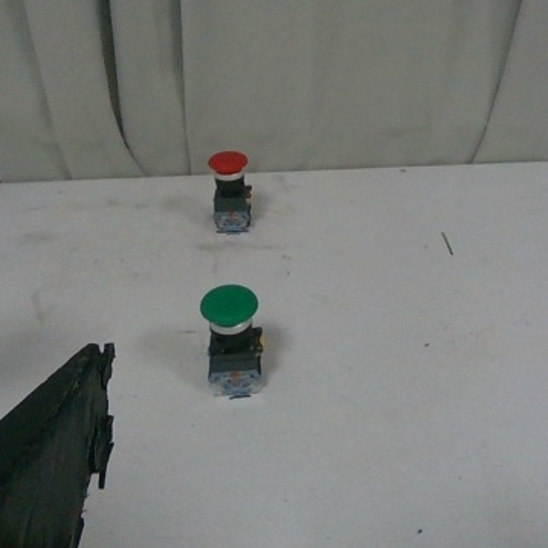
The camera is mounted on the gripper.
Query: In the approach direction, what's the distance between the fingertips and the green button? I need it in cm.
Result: ~23.9 centimeters
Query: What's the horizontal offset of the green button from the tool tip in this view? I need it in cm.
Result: 4.5 centimeters to the left
